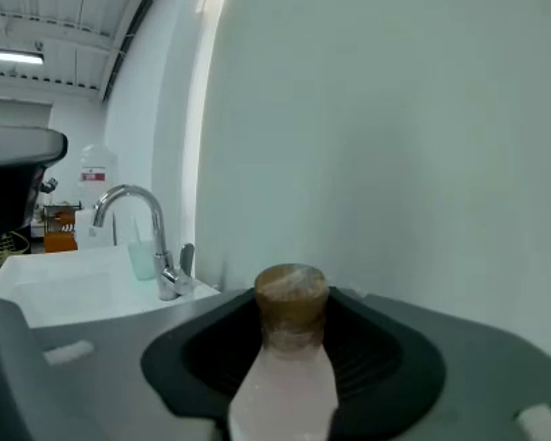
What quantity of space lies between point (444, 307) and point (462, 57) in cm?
43.5

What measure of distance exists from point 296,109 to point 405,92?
0.788ft

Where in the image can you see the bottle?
(282, 395)

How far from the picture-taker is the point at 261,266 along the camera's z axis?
21.26 inches

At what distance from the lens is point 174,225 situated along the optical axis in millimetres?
714

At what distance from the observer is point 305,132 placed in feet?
1.35

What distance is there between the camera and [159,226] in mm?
425

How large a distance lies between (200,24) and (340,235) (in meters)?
0.98

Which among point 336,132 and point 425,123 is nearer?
point 425,123

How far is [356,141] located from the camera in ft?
1.13

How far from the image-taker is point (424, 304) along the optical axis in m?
0.30

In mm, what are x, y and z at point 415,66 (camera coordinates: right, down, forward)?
(249, -267, 245)

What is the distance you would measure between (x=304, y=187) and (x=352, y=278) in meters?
0.21

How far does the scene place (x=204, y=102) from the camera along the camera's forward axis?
0.68 metres

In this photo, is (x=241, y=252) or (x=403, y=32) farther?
(x=241, y=252)

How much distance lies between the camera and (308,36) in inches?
14.61

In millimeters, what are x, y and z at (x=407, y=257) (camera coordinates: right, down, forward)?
(226, 71, 311)

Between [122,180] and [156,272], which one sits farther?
[122,180]
